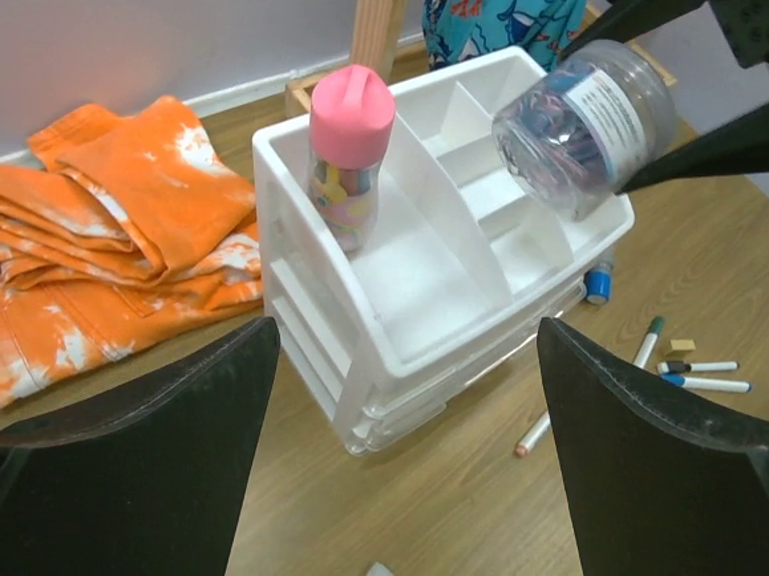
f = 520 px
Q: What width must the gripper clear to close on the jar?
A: approximately 0.07 m
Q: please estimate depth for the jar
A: approximately 0.20 m
